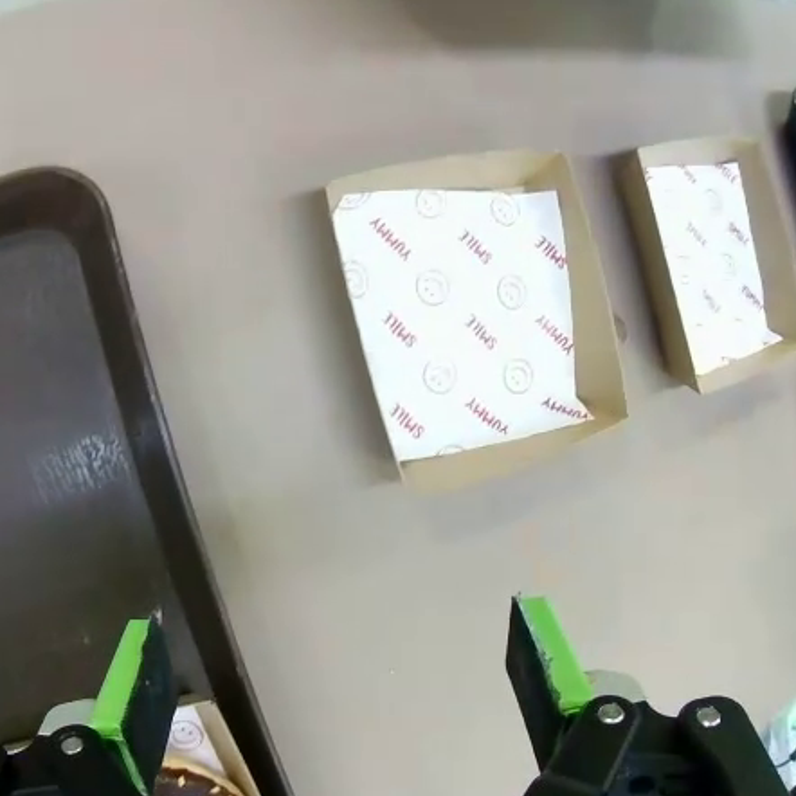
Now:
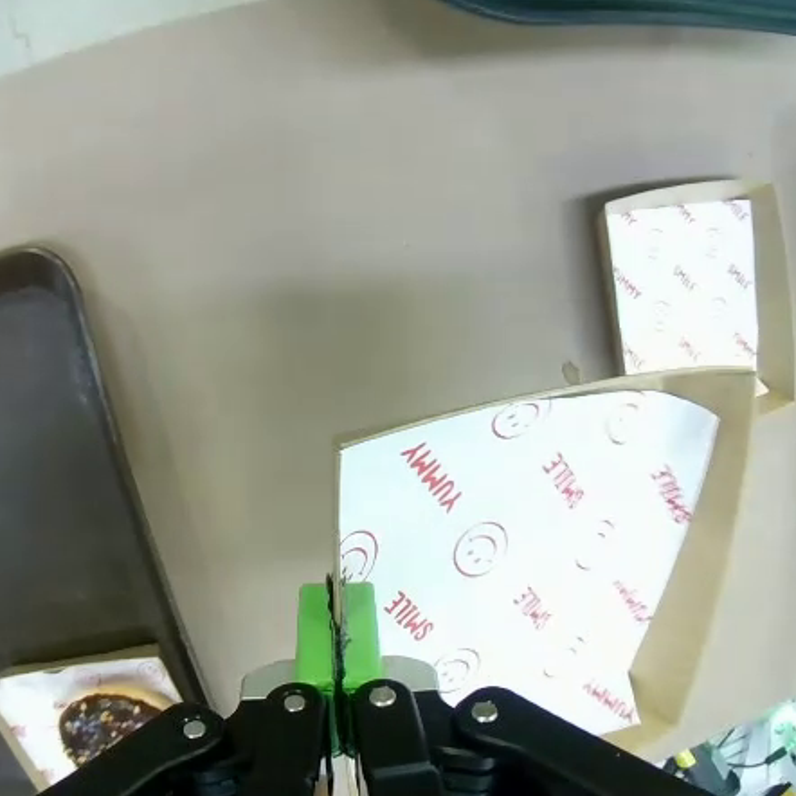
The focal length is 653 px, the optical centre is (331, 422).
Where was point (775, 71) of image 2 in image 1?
[733, 57]
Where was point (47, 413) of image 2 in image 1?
[47, 387]
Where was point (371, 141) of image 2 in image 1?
[414, 90]
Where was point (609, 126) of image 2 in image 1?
[616, 95]
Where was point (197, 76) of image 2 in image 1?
[234, 17]
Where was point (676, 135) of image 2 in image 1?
[669, 106]
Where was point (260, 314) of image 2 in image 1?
[311, 260]
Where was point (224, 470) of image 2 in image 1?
[273, 451]
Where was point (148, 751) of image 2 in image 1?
on the gripper
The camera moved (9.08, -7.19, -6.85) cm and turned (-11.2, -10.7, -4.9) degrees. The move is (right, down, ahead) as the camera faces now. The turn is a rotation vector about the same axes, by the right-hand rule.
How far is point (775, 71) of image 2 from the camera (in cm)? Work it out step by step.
Match in image 1: (733, 57)
Lens distortion: too large to triangulate
Estimated depth ≈ 31.9 cm
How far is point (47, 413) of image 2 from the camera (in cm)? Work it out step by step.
Match in image 1: (47, 387)
Lens distortion: too large to triangulate
Estimated depth ≈ 34.5 cm
